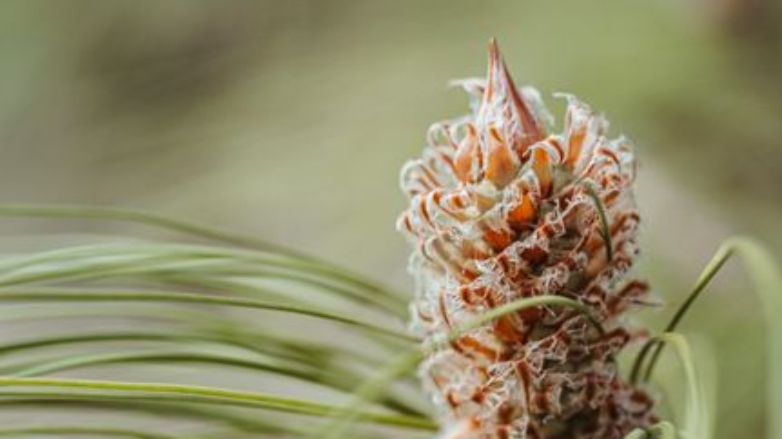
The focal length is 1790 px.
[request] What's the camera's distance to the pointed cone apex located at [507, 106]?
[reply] About 196 mm from the camera.
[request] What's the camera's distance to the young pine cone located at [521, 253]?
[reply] About 196 mm from the camera.
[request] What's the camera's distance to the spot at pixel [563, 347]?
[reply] About 199 mm from the camera.
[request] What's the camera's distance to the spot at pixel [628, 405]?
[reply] About 211 mm from the camera.
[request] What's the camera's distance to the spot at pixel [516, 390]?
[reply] About 202 mm from the camera.
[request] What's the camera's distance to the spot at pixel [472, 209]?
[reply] About 196 mm from the camera.
